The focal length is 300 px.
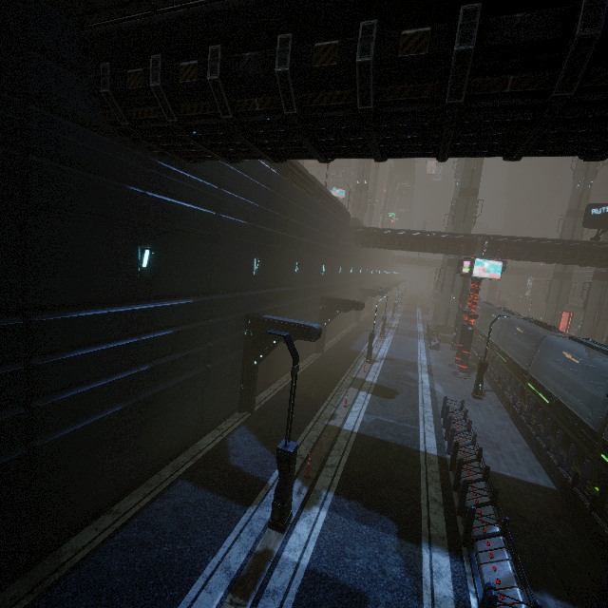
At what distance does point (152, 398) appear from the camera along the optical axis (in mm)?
9625

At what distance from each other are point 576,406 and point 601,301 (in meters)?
29.8

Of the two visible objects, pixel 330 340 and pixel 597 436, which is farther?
pixel 330 340

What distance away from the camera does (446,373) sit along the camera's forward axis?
24484mm

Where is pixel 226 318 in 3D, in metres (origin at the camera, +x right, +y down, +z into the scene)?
(-3.29, 0.63, 12.91)

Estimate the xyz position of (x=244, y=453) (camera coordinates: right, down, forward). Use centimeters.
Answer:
(-233, 586, 1191)

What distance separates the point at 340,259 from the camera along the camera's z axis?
3105cm

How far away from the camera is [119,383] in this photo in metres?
8.41

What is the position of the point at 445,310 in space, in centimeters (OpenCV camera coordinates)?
(1910, 84, 4116)

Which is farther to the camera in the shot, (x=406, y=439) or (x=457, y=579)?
(x=406, y=439)

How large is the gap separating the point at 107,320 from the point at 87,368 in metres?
1.23

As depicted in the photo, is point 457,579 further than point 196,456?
No

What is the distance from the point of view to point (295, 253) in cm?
1958

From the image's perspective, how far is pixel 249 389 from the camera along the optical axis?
14891mm

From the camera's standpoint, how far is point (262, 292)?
51.5 feet

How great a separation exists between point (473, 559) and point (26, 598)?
1067 centimetres

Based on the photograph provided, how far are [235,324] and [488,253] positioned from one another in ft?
91.4

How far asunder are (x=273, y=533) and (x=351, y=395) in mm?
10457

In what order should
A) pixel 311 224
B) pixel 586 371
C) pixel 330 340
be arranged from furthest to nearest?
pixel 330 340, pixel 311 224, pixel 586 371

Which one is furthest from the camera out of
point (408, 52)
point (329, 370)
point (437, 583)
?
point (329, 370)

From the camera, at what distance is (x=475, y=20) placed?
3973 millimetres

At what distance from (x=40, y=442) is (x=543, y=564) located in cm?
1339

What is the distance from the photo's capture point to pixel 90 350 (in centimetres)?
753
